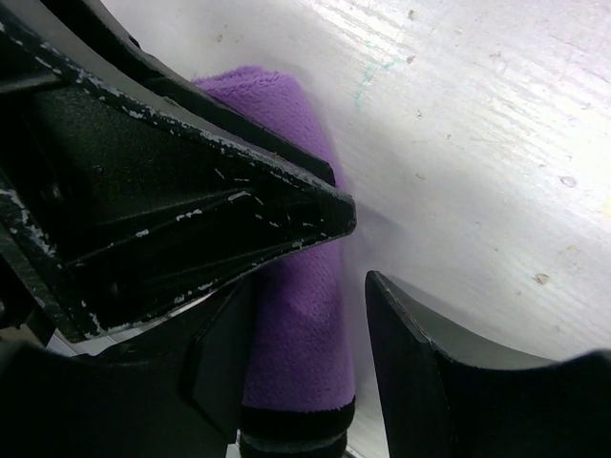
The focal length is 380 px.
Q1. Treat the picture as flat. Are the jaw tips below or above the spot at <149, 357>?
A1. above

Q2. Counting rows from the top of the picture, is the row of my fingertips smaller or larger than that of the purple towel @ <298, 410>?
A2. smaller

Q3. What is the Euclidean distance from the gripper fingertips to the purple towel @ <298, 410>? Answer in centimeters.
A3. 4.9

